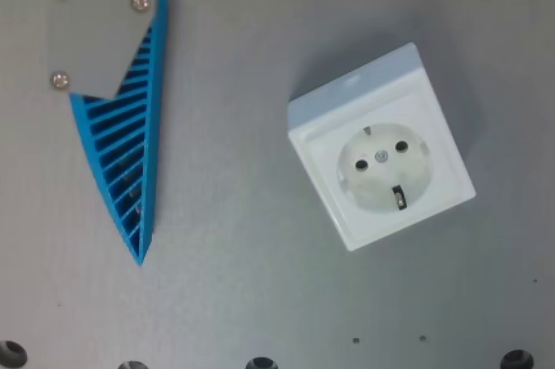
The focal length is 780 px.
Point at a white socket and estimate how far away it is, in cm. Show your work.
Location: (371, 138)
Edges: (345, 76), (411, 224)
Size in pixels = sqrt((411 - 345)^2 + (224 - 76)^2) = 162 px
Actual size: about 7.2 cm
Distance = focal length * actual size / size in pixels = 780 * 7.2 / 162 = 34.7 cm
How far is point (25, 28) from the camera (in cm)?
34.4
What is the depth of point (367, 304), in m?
0.41
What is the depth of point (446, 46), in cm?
35.0
